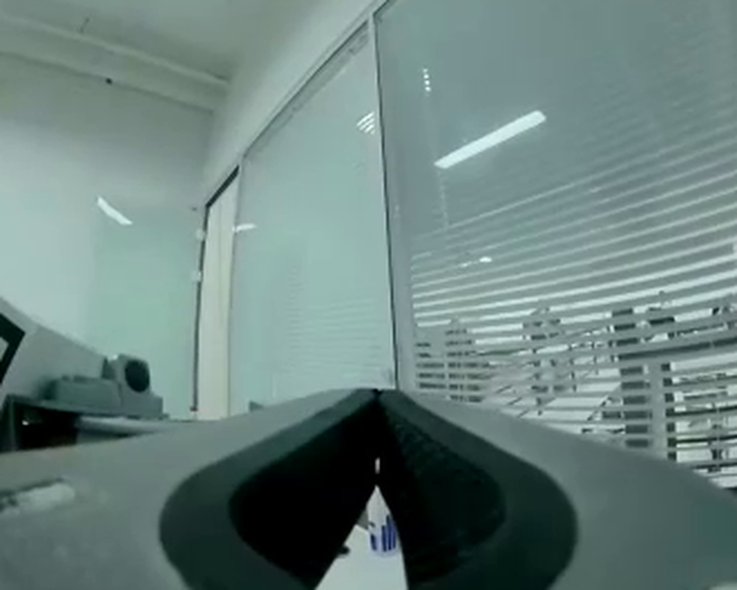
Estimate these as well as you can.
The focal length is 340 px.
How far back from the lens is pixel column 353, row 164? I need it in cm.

Approx. 101.2 cm

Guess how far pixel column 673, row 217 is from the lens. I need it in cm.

Approx. 39.1 cm

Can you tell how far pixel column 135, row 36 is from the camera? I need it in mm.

Approx. 1930 mm

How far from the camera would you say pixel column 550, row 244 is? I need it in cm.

Approx. 55.0 cm

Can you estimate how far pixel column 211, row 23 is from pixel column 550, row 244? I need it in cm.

Approx. 292.6 cm

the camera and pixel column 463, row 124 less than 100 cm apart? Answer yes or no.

Yes

